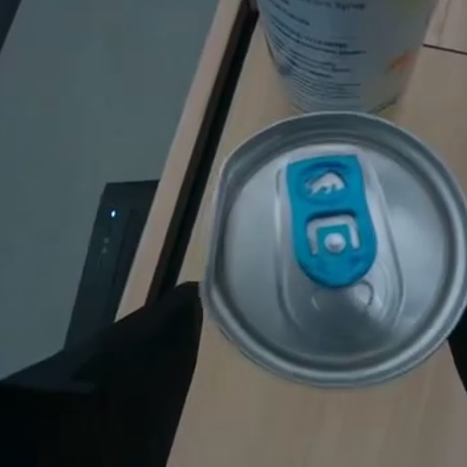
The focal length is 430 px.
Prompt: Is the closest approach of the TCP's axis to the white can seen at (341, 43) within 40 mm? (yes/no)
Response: No

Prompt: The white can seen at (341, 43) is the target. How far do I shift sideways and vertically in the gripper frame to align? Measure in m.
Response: Right by 0.002 m, then up by 0.064 m

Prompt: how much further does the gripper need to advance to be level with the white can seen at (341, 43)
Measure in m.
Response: Around 0.030 m

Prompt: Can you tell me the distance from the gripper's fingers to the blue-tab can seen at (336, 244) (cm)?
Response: Around 3.7 cm

